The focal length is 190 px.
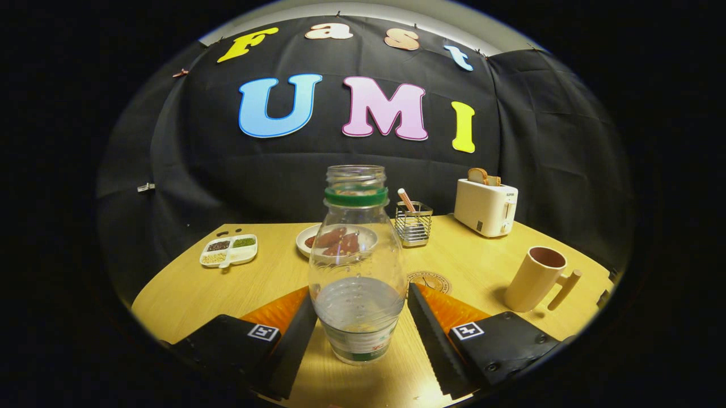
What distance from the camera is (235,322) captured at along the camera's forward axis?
0.063 meters

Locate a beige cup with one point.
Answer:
(536, 277)

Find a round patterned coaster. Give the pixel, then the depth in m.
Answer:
[429,280], 0.295 m

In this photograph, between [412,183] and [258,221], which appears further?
[412,183]

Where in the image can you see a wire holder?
(413, 224)

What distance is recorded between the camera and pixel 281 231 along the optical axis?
1.679 ft

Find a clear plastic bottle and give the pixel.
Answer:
(356, 266)

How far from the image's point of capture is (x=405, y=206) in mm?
438

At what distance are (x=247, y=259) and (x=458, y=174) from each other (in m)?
0.883

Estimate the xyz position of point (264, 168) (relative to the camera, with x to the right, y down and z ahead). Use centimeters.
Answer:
(-35.2, -16.7, 54.3)

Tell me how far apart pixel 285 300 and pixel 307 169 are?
1.829 ft

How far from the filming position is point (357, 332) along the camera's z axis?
0.308 feet

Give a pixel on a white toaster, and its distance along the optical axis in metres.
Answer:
[485,207], 0.466 metres

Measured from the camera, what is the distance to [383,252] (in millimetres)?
94

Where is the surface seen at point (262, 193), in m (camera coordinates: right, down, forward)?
(-0.368, -0.071, 0.566)

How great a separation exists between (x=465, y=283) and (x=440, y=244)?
0.172 m

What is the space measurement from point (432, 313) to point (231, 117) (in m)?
0.791

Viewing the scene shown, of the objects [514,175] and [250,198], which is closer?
[250,198]

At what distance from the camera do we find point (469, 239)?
466 millimetres

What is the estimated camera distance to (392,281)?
9.7 centimetres

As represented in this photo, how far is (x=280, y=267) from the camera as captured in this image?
323 millimetres

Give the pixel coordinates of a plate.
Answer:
(309,238)

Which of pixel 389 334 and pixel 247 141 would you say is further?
pixel 247 141
